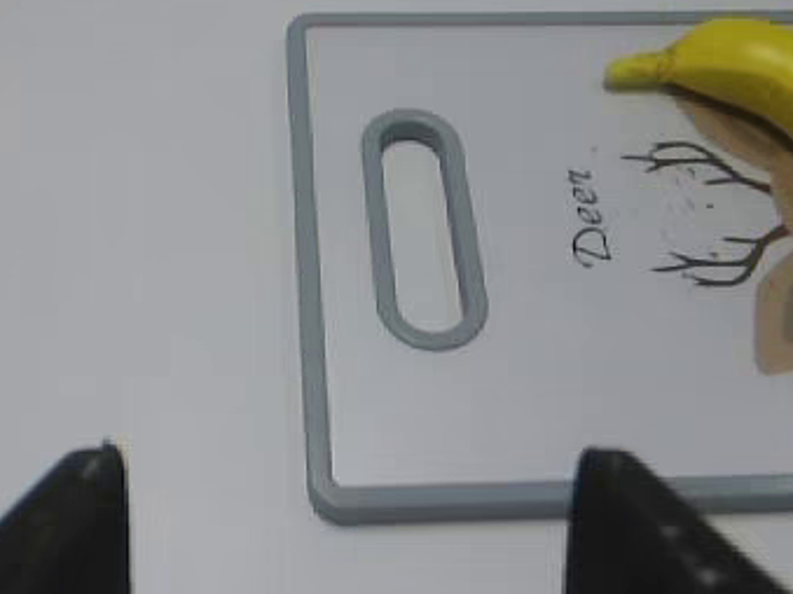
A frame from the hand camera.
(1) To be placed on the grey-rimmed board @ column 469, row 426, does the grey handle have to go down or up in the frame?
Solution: down
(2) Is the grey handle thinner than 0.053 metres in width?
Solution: yes
